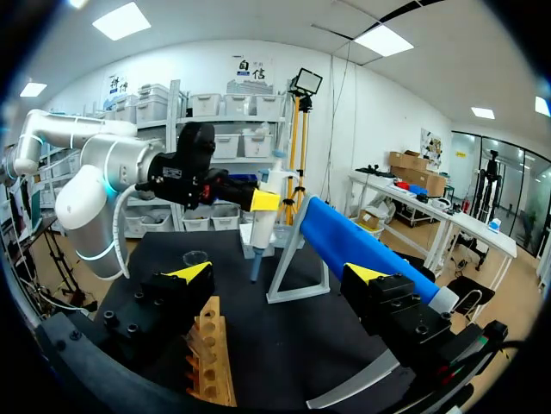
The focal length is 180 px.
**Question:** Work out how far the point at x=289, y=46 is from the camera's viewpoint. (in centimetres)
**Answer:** 186.7 cm

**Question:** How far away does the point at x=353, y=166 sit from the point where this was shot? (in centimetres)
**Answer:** 271.7 cm

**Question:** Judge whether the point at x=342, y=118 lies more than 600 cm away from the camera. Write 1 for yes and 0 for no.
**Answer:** 0

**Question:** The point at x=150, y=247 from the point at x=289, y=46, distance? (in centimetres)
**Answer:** 278.5 cm

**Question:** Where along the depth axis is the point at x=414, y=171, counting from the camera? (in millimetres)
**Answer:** 2383 mm

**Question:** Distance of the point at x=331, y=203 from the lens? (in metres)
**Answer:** 2.822 m

